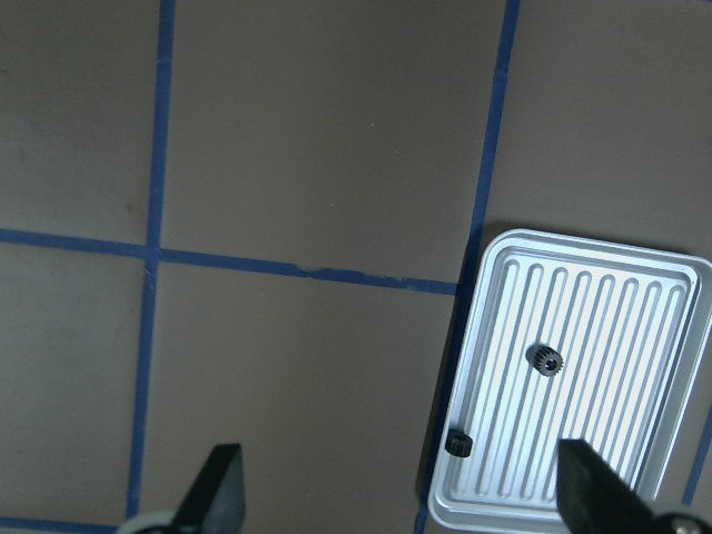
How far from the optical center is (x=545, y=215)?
0.381m

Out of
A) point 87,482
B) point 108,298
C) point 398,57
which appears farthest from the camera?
point 87,482

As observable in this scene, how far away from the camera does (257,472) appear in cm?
40.9

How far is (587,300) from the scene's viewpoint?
39.3 cm

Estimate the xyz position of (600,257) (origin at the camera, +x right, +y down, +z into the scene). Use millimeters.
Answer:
(179, -5, 387)

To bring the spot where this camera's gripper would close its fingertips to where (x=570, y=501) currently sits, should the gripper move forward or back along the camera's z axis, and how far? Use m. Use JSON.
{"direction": "back", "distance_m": 0.023}

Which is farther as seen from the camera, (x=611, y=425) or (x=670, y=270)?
(x=611, y=425)

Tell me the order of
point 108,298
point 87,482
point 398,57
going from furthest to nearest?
point 87,482 → point 108,298 → point 398,57

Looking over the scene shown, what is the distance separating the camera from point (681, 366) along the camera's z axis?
0.410 metres

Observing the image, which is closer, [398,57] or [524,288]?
[398,57]

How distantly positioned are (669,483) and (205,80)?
49.3 cm

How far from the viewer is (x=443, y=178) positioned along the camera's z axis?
1.213 feet

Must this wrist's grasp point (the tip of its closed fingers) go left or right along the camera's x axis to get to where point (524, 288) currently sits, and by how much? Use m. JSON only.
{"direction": "right", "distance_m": 0.112}

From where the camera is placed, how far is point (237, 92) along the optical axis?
0.352m

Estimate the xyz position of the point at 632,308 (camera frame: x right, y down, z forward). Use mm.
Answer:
(209, 35, 397)

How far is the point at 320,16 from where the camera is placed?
0.345 m

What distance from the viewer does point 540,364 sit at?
15.64 inches

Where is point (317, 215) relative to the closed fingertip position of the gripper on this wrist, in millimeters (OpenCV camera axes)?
(-43, -95, 212)

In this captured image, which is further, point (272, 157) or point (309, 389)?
point (309, 389)

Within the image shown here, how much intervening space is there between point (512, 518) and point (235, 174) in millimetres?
359

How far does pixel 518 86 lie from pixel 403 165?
0.098 metres

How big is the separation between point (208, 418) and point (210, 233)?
0.146 meters

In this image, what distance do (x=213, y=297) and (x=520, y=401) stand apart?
25.1 centimetres

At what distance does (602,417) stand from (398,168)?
261mm

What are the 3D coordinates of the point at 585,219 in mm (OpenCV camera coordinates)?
(166, -33, 383)

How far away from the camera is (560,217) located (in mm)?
382

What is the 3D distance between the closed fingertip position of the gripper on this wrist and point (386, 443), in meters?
0.264
